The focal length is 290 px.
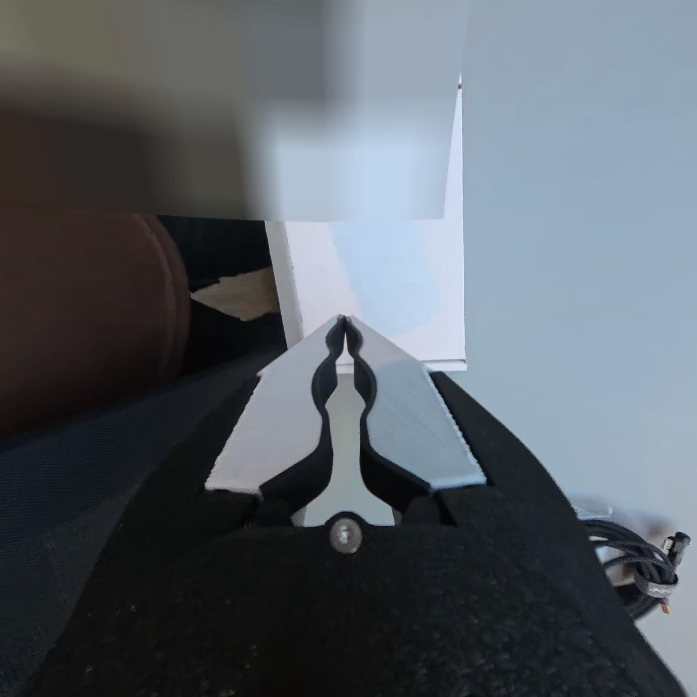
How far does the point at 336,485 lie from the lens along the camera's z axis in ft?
0.948

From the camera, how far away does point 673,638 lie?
25.6 centimetres

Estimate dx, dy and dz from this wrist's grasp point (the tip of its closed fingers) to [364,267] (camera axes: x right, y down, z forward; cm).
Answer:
(1.1, -3.8, 3.4)

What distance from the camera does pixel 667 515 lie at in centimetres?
23.3

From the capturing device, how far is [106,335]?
0.197 metres

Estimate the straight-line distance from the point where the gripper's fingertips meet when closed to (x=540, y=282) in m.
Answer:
0.154

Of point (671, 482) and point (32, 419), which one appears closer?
point (32, 419)

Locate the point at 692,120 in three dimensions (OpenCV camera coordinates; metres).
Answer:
(0.204, -0.135, 0.174)

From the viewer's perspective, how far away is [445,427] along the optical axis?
0.078 metres

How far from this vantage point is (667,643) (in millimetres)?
259

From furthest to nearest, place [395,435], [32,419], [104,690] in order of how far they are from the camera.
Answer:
[32,419] > [395,435] > [104,690]

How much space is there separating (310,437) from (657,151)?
26.8 centimetres

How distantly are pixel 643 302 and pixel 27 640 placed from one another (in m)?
0.400

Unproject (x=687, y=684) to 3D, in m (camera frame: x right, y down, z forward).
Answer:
(0.307, 0.303, 0.264)

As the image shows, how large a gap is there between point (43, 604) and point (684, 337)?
1.339 feet

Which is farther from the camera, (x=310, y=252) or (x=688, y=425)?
(x=688, y=425)

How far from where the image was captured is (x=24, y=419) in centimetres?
15.2

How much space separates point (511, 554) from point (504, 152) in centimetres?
23.4

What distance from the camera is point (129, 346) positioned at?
213mm

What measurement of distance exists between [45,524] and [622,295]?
0.362 m

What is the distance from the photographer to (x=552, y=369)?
0.223m

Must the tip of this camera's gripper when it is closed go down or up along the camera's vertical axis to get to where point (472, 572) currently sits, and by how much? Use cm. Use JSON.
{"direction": "down", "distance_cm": 5.0}

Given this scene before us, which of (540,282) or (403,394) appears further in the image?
(540,282)

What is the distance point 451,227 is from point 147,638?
206mm

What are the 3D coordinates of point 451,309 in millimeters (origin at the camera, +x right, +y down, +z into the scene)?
(66, -25, 188)

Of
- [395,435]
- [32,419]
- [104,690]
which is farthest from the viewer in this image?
[32,419]

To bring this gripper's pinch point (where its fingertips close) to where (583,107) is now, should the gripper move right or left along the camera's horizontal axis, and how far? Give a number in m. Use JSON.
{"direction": "right", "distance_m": 0.147}
